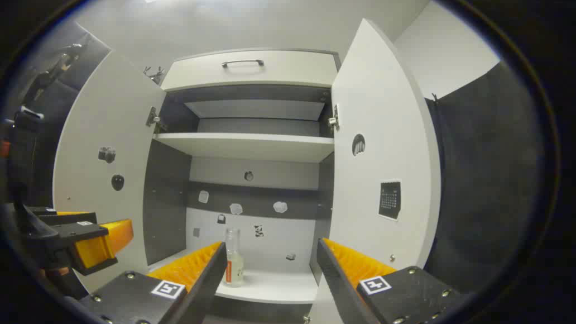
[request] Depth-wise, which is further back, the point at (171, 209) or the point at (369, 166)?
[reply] point at (171, 209)
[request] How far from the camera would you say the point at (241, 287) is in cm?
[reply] 38.3
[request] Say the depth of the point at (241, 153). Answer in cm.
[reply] 53.3
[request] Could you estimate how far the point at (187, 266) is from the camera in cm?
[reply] 8.6
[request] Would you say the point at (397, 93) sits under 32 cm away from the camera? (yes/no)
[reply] yes
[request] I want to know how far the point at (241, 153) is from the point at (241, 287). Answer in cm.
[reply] 46.5
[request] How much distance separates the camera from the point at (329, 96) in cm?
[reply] 44.6
